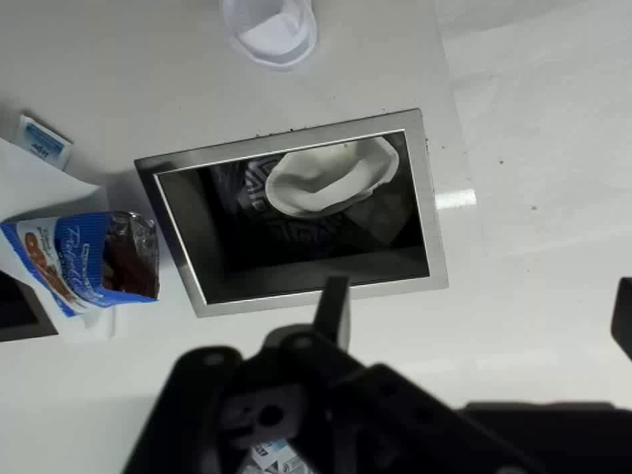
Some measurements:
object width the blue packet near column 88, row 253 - 9.7 cm
